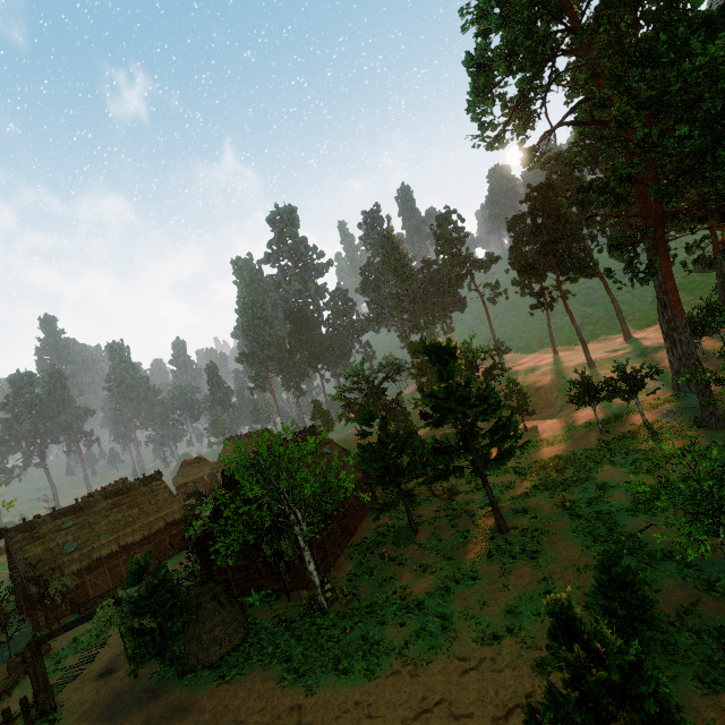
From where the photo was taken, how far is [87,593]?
30203 mm

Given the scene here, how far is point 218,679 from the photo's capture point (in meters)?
16.9

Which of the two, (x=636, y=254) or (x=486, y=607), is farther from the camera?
(x=636, y=254)

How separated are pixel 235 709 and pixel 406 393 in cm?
6700

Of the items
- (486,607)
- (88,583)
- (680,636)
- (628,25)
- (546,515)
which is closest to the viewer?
(680,636)

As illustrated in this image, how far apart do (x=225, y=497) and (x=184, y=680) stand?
8.29 m

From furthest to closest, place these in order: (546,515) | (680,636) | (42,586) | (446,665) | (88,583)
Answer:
(88,583)
(42,586)
(546,515)
(446,665)
(680,636)

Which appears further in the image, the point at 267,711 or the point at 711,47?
the point at 711,47

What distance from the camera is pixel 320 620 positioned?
735 inches

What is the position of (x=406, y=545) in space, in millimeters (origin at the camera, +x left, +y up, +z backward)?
(-2711, -11371, -22531)

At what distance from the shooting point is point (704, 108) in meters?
20.8

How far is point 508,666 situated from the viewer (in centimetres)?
1270

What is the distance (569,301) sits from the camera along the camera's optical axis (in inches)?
3029

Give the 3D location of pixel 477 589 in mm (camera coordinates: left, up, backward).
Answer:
(-5353, -10573, -16875)

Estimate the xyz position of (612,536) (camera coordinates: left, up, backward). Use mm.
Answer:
(-11488, -7997, -16672)

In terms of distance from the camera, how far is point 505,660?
510 inches

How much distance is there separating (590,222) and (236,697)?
2433 inches

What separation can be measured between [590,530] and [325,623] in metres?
13.9

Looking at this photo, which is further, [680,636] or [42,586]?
[42,586]

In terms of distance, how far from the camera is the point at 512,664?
1272 centimetres

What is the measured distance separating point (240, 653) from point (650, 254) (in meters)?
40.7

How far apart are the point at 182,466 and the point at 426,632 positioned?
194ft

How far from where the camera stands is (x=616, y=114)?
70.5 feet
